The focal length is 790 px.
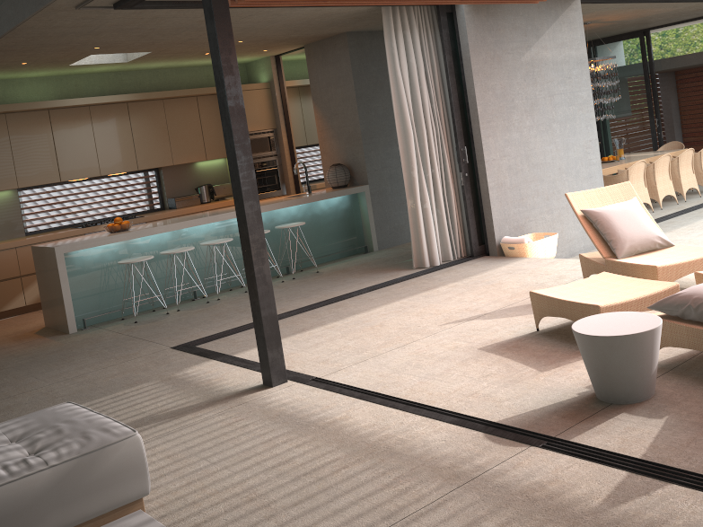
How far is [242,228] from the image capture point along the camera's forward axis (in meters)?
5.29

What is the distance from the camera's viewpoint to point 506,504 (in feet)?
10.9

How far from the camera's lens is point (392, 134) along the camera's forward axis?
35.5ft

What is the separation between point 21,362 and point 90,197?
14.0 ft

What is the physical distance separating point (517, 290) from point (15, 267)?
6.24 m

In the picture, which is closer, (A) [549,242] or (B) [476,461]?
(B) [476,461]

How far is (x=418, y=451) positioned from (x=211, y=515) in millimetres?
1019

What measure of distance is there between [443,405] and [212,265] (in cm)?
494

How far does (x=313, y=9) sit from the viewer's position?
8160 mm

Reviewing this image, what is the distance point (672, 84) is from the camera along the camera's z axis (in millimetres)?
19916

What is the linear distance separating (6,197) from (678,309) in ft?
28.6

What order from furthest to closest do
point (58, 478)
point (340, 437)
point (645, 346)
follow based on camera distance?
point (340, 437), point (645, 346), point (58, 478)

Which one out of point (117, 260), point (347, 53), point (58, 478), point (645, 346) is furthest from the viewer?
point (347, 53)

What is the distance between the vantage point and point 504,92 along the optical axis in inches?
355

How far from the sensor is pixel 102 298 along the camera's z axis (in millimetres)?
8692

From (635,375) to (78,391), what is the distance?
402 centimetres

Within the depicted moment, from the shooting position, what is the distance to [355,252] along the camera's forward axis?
10.7 m

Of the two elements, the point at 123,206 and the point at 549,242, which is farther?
the point at 123,206

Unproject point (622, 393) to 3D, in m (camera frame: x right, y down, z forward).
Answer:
(1.42, 0.68, 4.17)

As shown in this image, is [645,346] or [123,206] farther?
[123,206]

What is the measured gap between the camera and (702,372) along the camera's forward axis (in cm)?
445

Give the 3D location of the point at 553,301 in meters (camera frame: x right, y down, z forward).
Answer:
(1.40, 0.26, 5.51)

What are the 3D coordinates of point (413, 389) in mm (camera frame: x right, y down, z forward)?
(385, 769, 4977)
